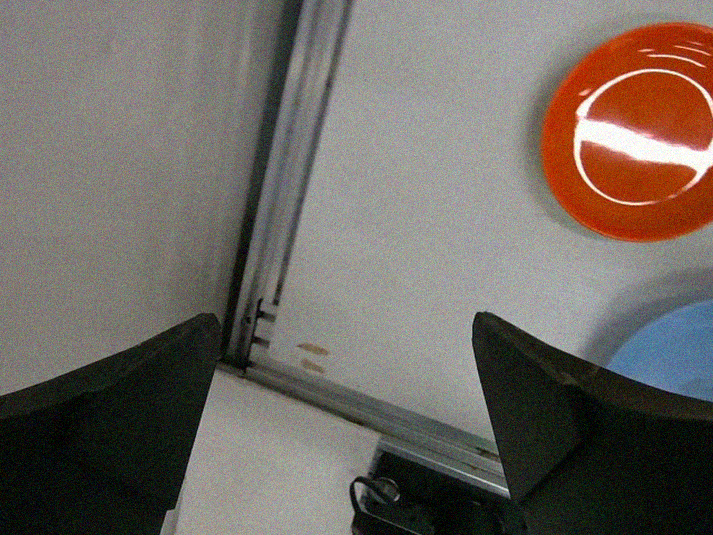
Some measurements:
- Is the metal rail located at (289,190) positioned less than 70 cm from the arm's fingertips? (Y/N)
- Y
